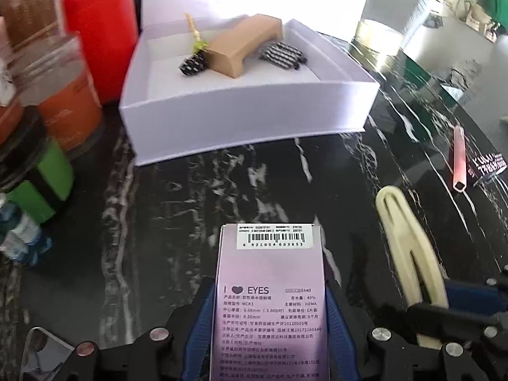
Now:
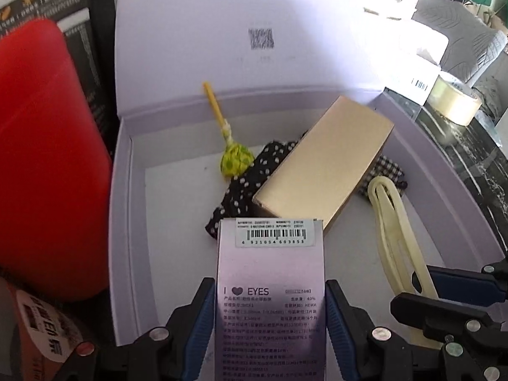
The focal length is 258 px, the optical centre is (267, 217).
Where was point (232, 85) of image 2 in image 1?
[201, 15]
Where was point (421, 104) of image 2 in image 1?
[349, 41]
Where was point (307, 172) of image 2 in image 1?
[230, 38]
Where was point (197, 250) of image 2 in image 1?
[173, 81]
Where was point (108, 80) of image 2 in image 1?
[135, 17]
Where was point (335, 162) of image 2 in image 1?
[245, 33]
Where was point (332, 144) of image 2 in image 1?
[244, 28]
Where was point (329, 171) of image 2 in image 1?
[240, 36]
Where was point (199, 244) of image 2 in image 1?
[175, 79]
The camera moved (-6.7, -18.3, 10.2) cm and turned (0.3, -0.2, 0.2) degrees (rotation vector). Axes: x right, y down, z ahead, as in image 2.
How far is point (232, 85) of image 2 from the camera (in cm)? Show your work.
Match in image 1: (201, 15)
Lens distortion: too large to triangulate
Estimated depth ≈ 16.5 cm
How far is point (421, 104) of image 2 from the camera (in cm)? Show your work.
Match in image 1: (349, 41)
Lens distortion: too large to triangulate
Estimated depth ≈ 31.4 cm
